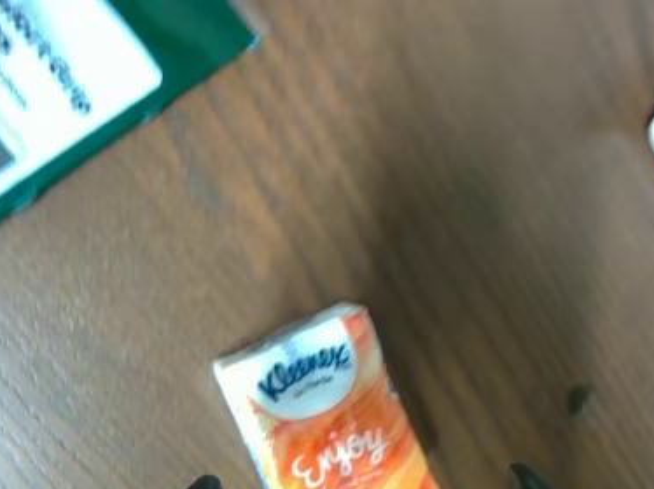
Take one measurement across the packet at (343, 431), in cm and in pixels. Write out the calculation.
Real size: about 5.1 cm
Opposite edges: (258, 470), (400, 406)
Size in pixels = sqrt((400 - 258)^2 + (470 - 406)^2) = 156 px
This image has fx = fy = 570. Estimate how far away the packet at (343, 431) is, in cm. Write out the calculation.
Depth = focal length * real size / size in pixels = 570 * 5.1 / 156 = 18.6 cm
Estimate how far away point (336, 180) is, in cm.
21.5
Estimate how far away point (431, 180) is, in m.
0.23
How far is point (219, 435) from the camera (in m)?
0.20
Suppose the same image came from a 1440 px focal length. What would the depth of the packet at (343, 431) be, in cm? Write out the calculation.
Depth = focal length * real size / size in pixels = 1440 * 5.1 / 156 = 47.1 cm
